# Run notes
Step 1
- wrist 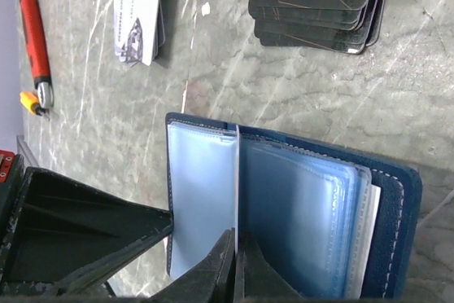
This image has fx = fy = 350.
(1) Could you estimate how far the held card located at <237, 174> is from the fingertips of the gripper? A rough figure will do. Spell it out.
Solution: One inch.
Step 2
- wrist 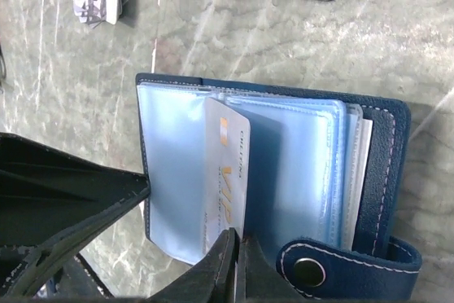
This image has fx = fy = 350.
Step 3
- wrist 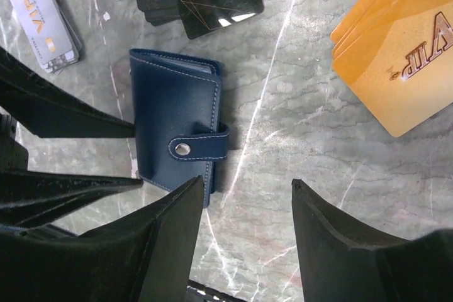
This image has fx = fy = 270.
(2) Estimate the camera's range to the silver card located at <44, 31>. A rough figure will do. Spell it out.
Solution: Nine inches.
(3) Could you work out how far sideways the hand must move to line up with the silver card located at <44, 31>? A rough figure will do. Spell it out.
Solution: Left by seven inches.
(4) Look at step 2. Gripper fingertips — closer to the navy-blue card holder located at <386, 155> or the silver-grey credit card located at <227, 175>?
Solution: The silver-grey credit card.
